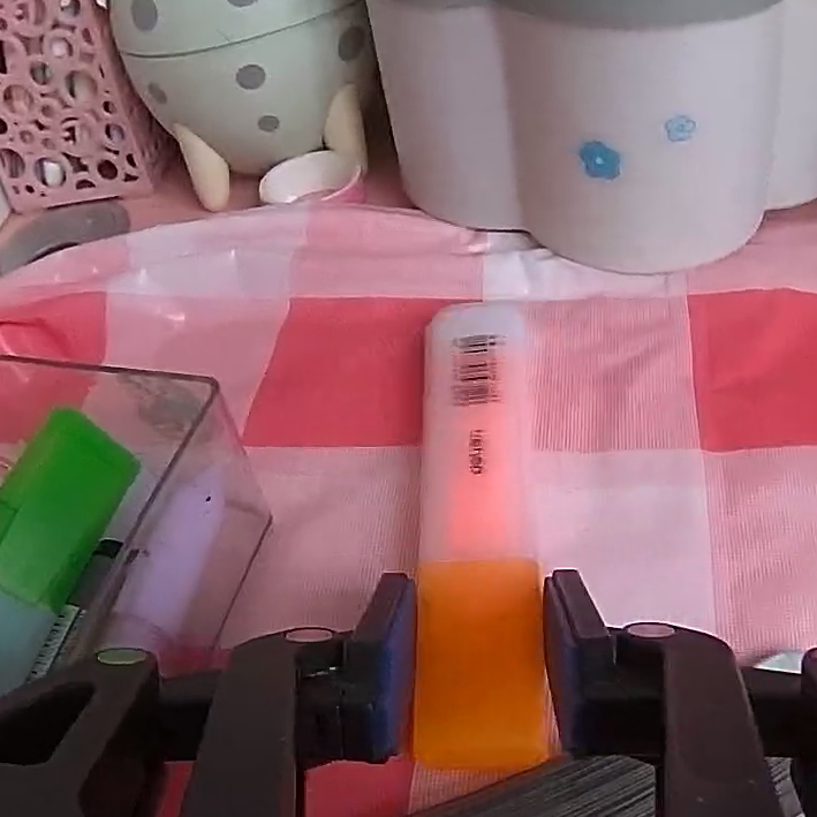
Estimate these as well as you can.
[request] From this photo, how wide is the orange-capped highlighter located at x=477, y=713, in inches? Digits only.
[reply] 0.8
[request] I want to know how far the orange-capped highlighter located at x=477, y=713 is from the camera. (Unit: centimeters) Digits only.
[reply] 12.8
